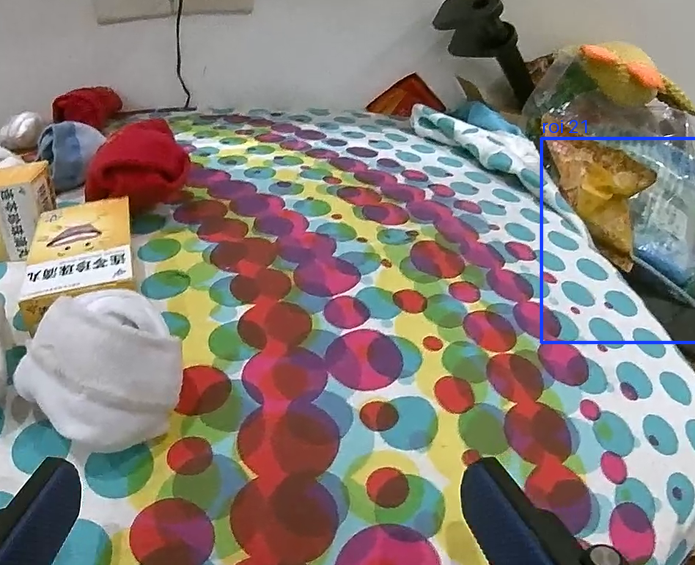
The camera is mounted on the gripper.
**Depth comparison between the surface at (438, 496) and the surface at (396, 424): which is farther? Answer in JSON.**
{"estimate": "surface at (396, 424)"}

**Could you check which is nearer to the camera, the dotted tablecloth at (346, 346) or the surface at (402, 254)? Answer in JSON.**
{"estimate": "dotted tablecloth at (346, 346)"}

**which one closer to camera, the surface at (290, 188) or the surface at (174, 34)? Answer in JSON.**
{"estimate": "surface at (290, 188)"}

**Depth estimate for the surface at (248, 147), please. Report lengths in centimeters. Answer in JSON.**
{"estimate_cm": 37.8}

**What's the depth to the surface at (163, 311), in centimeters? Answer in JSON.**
{"estimate_cm": 19.5}

